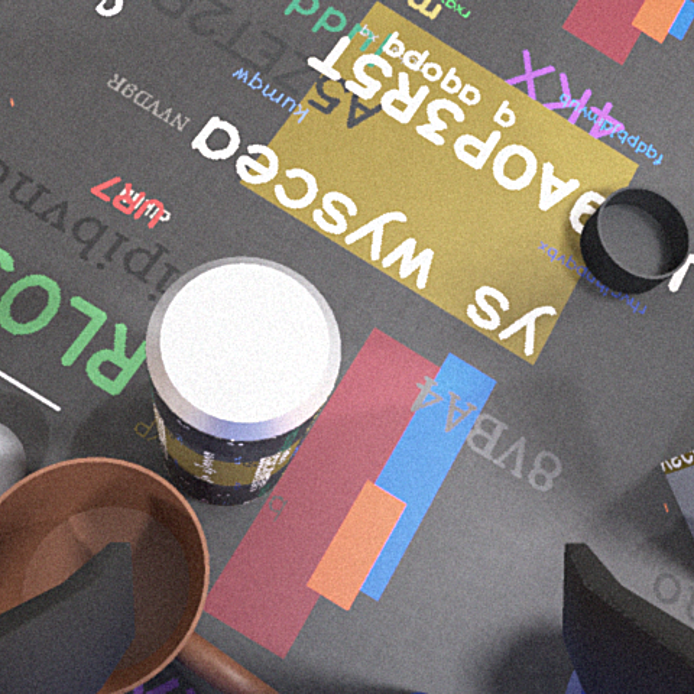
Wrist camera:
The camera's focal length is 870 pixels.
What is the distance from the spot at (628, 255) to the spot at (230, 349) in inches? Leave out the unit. 10
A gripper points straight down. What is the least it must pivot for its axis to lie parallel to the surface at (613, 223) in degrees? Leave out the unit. 90
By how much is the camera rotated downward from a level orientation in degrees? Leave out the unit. 69
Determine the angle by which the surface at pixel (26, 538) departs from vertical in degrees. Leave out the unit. 5
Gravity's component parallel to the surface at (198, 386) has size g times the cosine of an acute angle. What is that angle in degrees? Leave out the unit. 90
